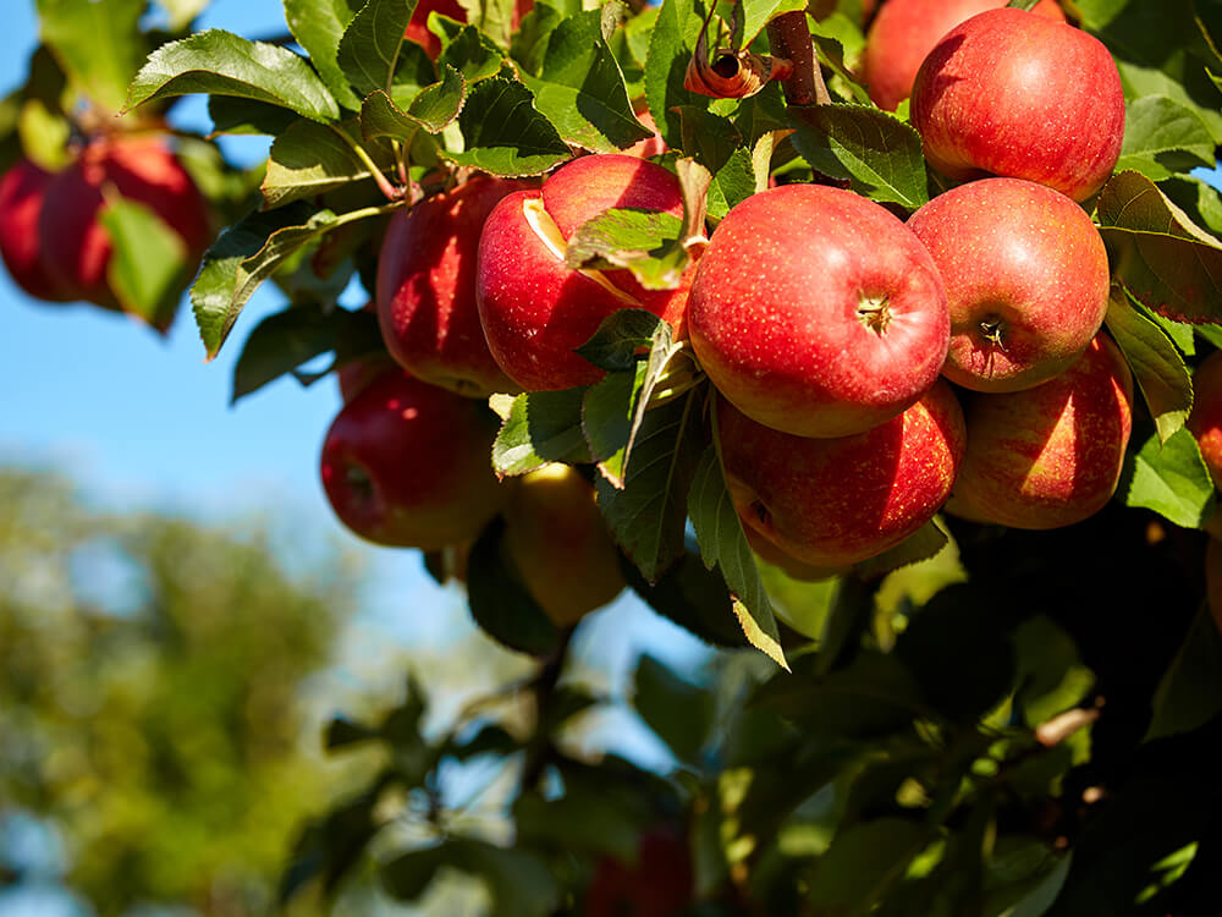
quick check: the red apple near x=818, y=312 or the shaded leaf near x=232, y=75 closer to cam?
the red apple
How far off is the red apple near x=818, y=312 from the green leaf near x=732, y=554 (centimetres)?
8.0 cm
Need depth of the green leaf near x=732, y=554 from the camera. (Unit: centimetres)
48.9 cm
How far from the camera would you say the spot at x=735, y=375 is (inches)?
17.7 in
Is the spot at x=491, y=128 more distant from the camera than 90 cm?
no
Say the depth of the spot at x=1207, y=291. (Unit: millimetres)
498 mm
